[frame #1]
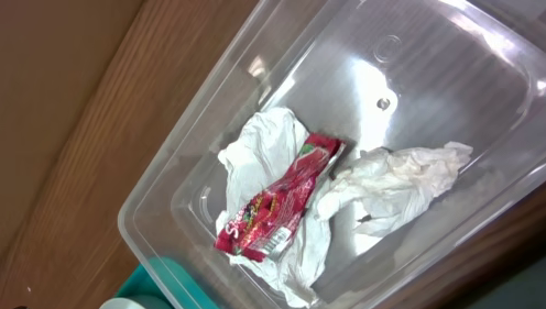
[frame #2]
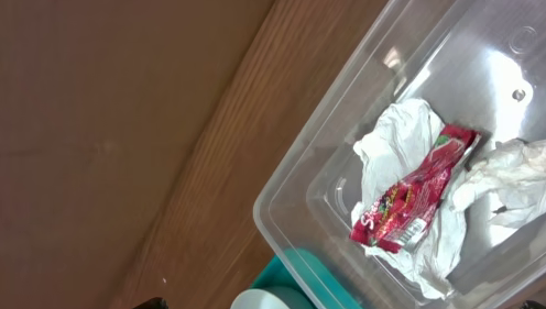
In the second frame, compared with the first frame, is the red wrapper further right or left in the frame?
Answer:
Right
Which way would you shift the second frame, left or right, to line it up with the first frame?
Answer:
Left
